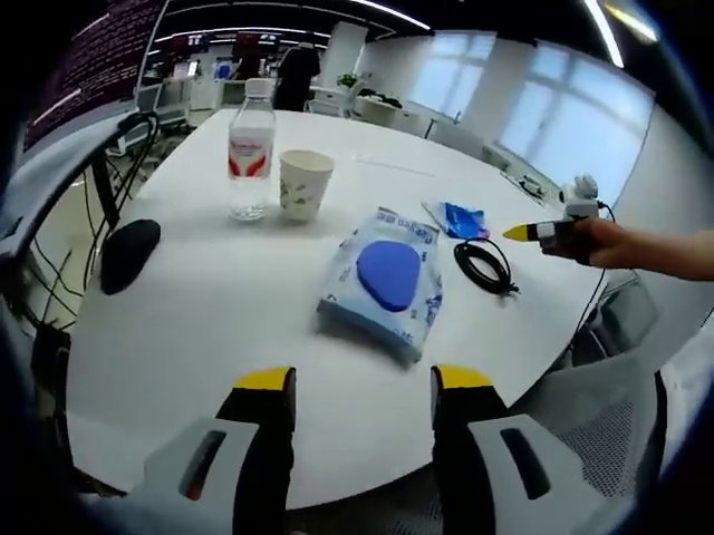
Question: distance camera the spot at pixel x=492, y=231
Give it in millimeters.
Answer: 488 millimeters

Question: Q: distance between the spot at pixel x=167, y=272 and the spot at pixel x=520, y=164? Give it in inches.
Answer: 120.8 inches

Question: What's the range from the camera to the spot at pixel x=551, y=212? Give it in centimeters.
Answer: 118.4 centimeters

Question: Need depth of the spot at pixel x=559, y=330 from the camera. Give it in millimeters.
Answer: 304 millimeters

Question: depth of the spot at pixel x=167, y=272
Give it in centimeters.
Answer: 18.0 centimeters

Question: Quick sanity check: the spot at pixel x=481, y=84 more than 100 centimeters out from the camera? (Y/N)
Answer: Y

